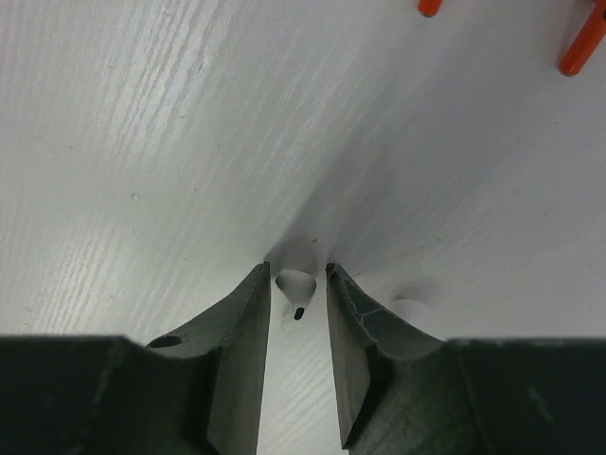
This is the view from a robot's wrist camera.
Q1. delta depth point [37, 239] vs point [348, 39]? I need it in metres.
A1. 0.038 meters

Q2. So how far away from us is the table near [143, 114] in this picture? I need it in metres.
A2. 0.123 meters

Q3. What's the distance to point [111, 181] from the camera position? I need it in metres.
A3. 0.135 meters

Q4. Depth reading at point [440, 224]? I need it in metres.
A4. 0.139 meters

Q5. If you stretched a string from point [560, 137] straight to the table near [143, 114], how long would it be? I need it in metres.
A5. 0.139 meters

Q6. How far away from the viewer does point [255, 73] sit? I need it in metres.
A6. 0.116 meters

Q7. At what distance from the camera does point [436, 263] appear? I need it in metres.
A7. 0.147 meters

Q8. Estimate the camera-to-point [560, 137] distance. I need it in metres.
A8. 0.122 meters

